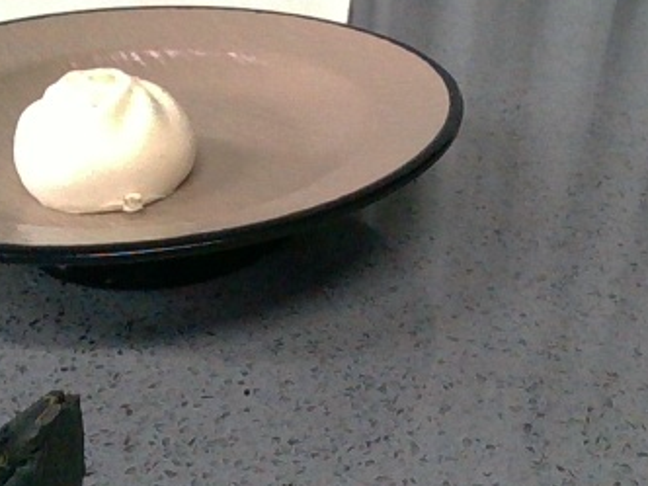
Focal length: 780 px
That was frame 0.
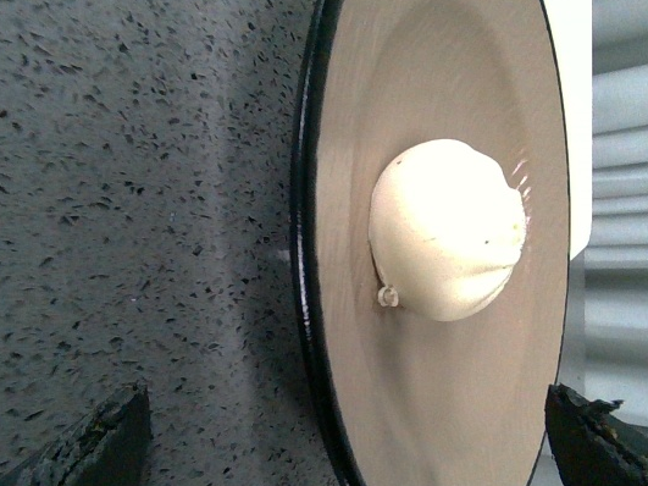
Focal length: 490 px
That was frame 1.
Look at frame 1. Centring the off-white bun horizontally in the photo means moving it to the left.
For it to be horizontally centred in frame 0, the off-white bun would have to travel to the right.
